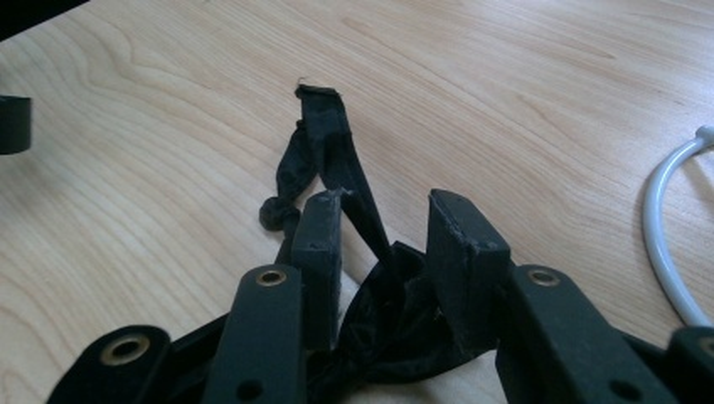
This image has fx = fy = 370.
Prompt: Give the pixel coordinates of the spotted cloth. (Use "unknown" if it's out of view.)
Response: unknown

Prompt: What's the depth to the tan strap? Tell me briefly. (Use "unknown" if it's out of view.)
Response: unknown

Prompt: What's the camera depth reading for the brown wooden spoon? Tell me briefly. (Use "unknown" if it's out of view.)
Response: unknown

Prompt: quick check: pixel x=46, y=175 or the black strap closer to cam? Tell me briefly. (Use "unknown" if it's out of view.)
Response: The closer one is the black strap.

